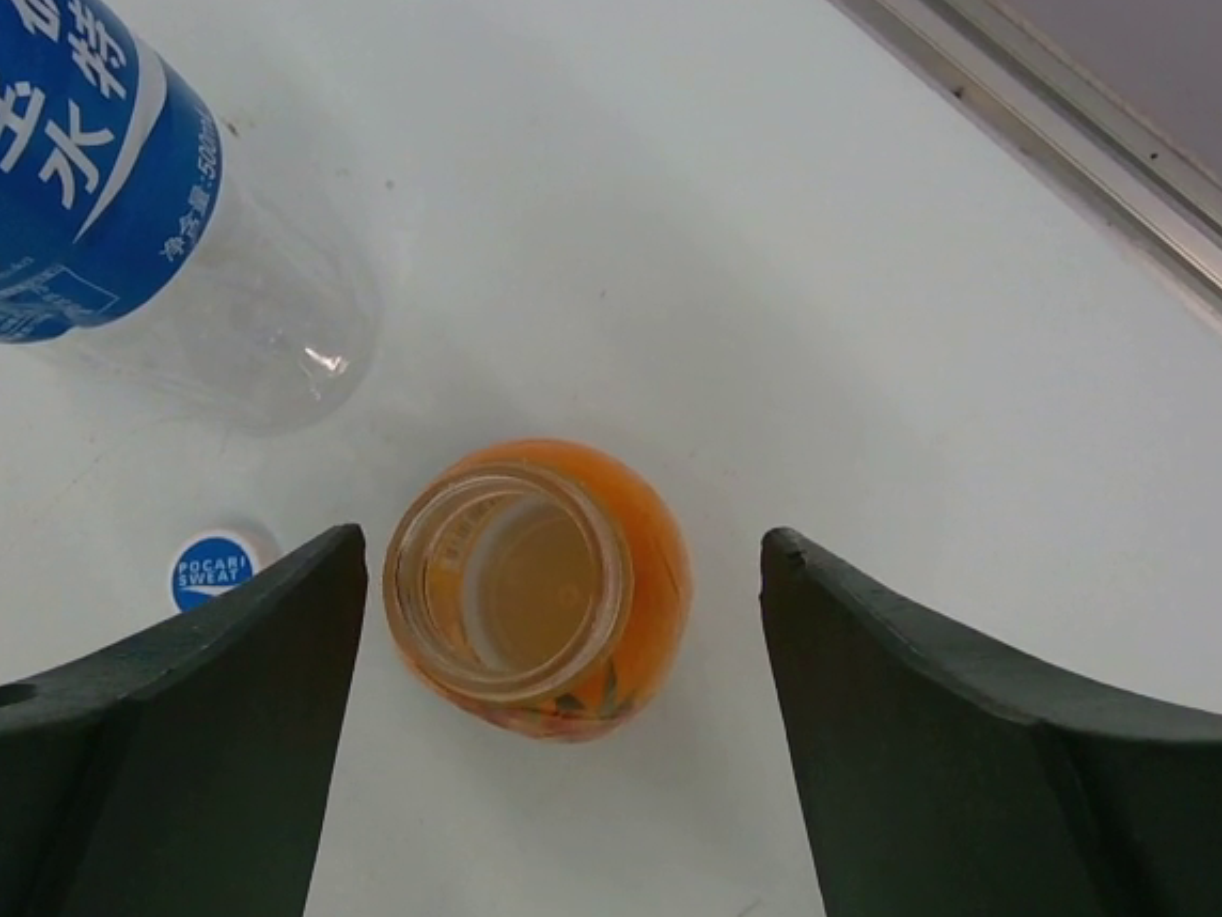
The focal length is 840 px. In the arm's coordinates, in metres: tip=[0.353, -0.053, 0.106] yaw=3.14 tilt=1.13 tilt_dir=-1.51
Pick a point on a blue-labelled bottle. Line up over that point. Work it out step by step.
Blue-labelled bottle: at (60, 208)
Spot straight below the gripper: (608, 589)
Gap right in the picture ~ -0.074 m
Gap up in the picture ~ 0.051 m
Picture right, in the arm's axes = (cos(yaw), sin(yaw)) = (cos(3.14), sin(3.14)) = (-1.000, 0.002)
Picture up, in the arm's axes = (-sin(yaw), cos(yaw)) = (-0.002, -1.000)
Move = gap right * picture right + gap up * picture up = -0.074 * (-1.000, 0.002) + 0.051 * (-0.002, -1.000) = (0.074, -0.051) m
Target = tip + move = (0.353, -0.053) + (0.074, -0.051) = (0.427, -0.104) m
Length of the move = sqrt(0.074**2 + (-0.051)**2) = 0.090 m
Lined up before moving (within 0.02 m)? 0.090 >= 0.02, so no
